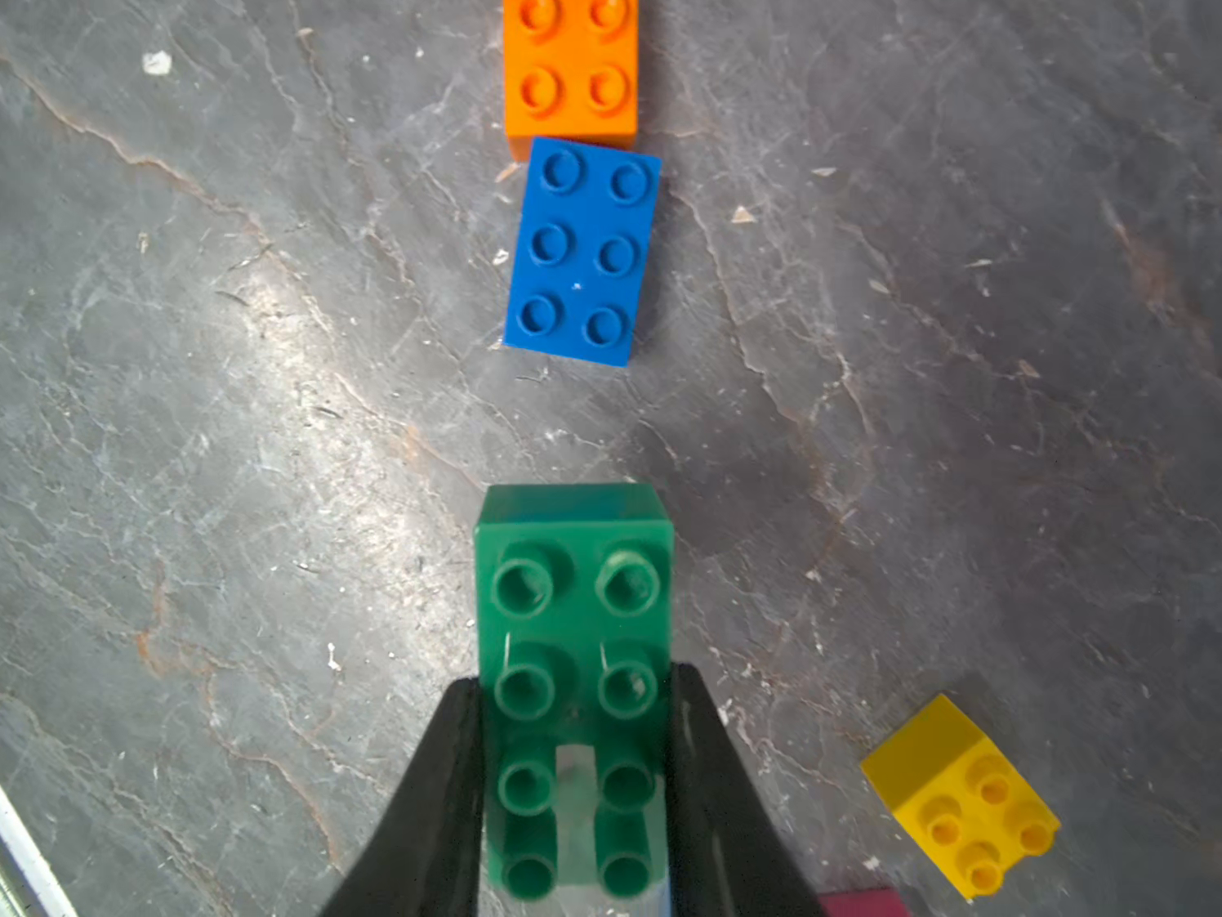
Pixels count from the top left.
Question: If a scanner bar swept this photo starting at its right side, which would it pass over sooner, the green brick located at (570, 543) or the yellow brick located at (957, 796)?
Answer: the yellow brick

Question: In a camera frame with z pointing forward, is the z-offset from the green brick located at (570, 543) to the yellow brick located at (957, 796) negative or positive?
Answer: positive

Question: Would the blue brick located at (582, 251) have a smaller row number than the green brick located at (570, 543) in an image array where row 0 is the top?
Answer: yes

Question: Starting at the camera, which would the arm touch after the longer straight move, the yellow brick located at (957, 796) or the green brick located at (570, 543)?
Answer: the yellow brick

Question: In which direction, rightward or leftward from the camera, would a sideways sweep of the blue brick located at (582, 251) bring it into contact with the yellow brick located at (957, 796)?
Answer: rightward

